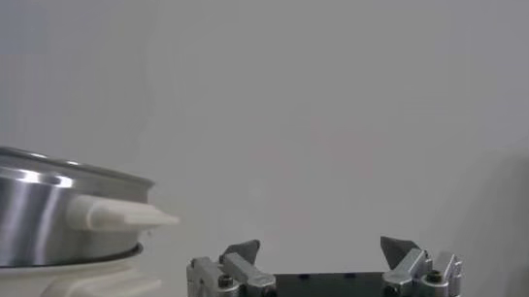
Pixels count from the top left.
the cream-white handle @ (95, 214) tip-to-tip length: 9.3 centimetres
